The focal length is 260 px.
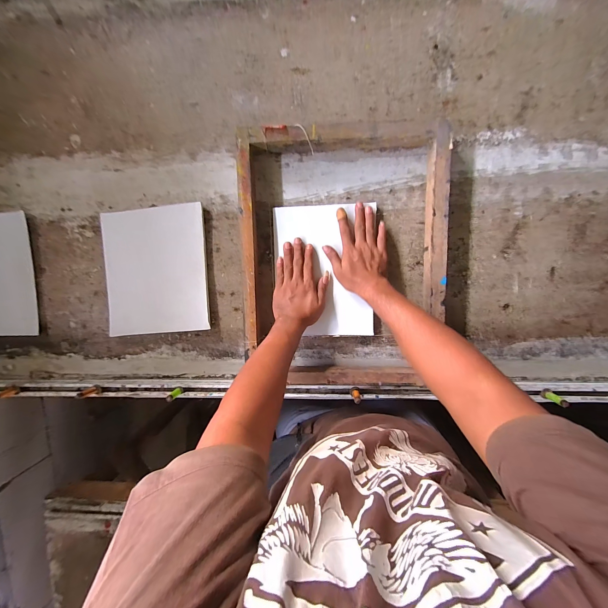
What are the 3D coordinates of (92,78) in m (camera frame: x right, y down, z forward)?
(-0.431, -0.459, 0.527)

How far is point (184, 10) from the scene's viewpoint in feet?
1.64

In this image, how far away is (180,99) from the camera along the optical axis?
0.53m

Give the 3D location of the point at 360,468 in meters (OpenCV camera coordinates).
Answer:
(0.070, 0.202, 0.317)

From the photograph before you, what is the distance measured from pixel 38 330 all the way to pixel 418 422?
0.86m

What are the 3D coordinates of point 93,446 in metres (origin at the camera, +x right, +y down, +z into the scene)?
(-0.939, 0.635, 1.154)

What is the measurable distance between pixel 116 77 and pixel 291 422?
0.84 meters

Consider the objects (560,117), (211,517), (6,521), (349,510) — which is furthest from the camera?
(6,521)

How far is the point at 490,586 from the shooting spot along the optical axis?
6.61 inches

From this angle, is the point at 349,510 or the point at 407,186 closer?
the point at 349,510

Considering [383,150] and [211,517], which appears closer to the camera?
[211,517]

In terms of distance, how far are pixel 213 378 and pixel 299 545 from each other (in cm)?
43.3

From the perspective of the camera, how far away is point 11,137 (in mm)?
540

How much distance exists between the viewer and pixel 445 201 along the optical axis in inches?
18.77

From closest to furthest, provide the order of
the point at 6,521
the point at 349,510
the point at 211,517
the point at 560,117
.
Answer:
1. the point at 211,517
2. the point at 349,510
3. the point at 560,117
4. the point at 6,521

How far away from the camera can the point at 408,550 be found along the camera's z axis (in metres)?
0.21

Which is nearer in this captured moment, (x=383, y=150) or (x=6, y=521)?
(x=383, y=150)

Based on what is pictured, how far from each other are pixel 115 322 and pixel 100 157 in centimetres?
35.1

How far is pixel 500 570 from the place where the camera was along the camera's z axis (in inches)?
7.18

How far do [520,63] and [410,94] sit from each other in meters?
0.20

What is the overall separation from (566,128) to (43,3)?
1.04 m

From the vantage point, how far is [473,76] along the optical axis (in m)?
0.49

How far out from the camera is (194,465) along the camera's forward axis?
26.4 cm
